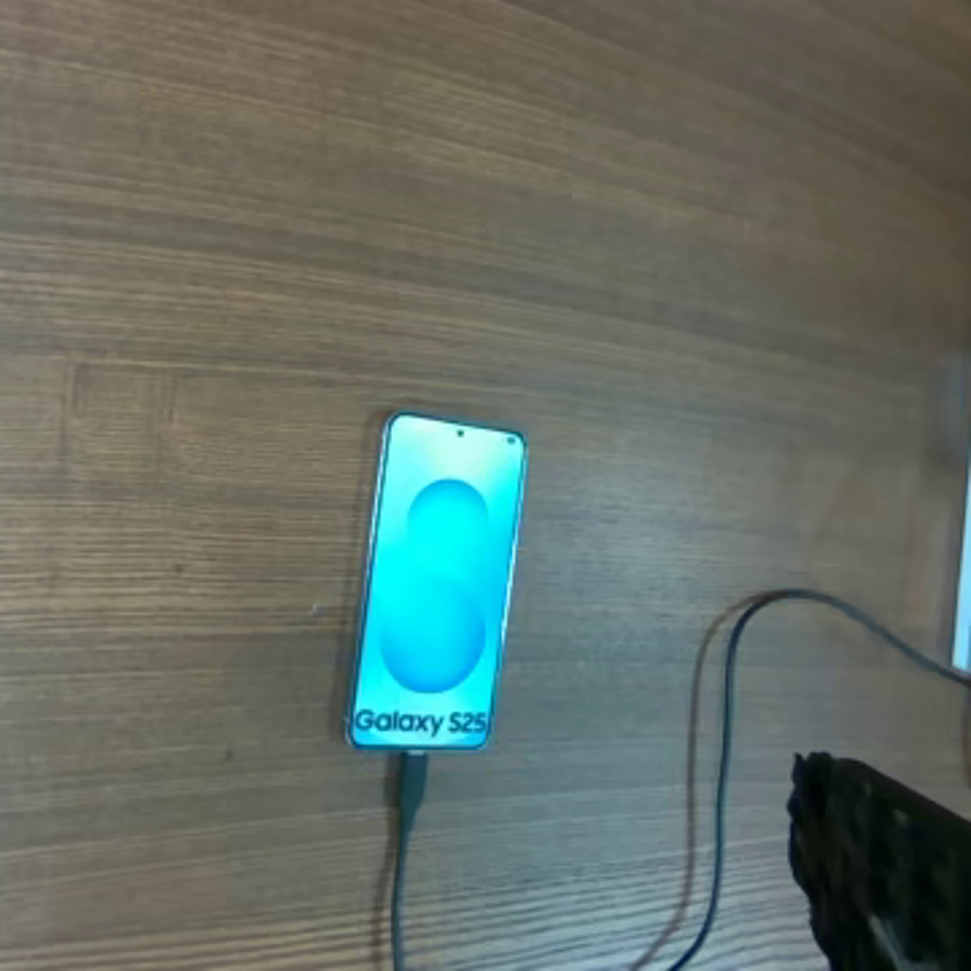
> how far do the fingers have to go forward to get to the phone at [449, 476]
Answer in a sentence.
In the pointing direction, the distance still to close between the jaws and the phone at [449, 476] is 28.0 cm.
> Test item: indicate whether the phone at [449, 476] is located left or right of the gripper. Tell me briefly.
The phone at [449, 476] is positioned to the gripper's right.
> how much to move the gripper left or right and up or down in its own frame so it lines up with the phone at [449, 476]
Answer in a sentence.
Move the gripper 2.1 cm to the right and 9.4 cm down.
